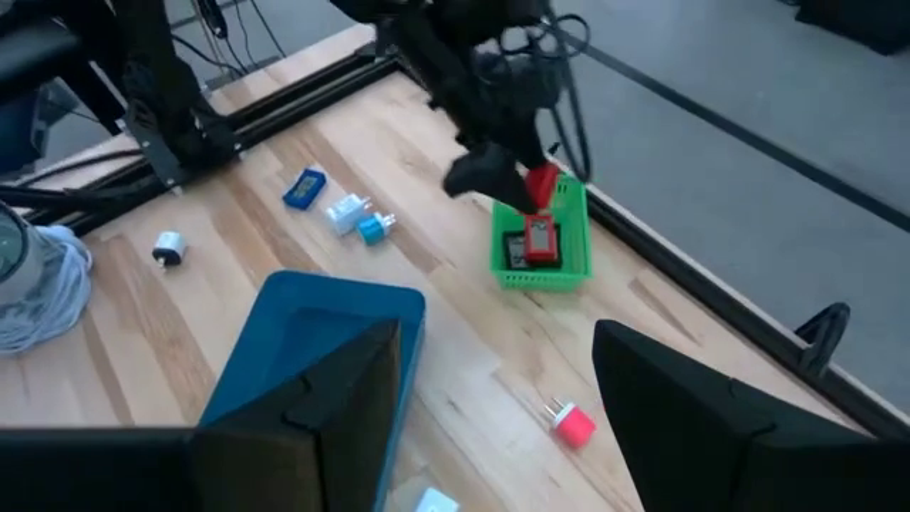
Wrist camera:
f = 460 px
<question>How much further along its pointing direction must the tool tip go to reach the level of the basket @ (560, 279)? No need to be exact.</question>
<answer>38 centimetres</answer>
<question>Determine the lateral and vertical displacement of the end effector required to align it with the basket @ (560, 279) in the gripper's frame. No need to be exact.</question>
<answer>right by 11 centimetres, down by 15 centimetres</answer>
